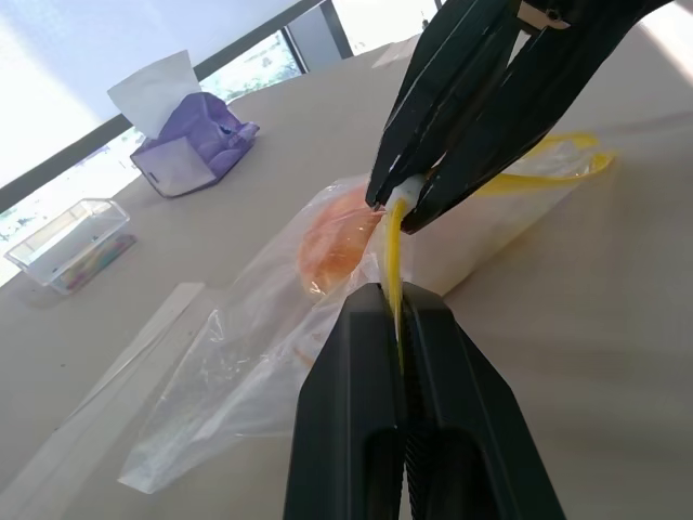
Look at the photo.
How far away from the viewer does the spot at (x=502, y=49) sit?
4.1 inches
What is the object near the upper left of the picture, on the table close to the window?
It is a purple tissue pack with a white tissue sticking out of the top.
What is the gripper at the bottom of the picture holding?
The yellow edge of a clear plastic bag.
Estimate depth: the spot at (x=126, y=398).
9.1 inches
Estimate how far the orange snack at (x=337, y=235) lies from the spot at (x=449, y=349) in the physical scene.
5.3 inches
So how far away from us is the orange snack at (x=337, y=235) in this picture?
7.8 inches
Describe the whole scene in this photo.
Two dark grippers are working at a clear plastic bag with a yellow zip edge, which has an orange item inside and lies on a pale table. A purple tissue pack and a small clear container sit farther back on the table. Bright windows are visible behind them.
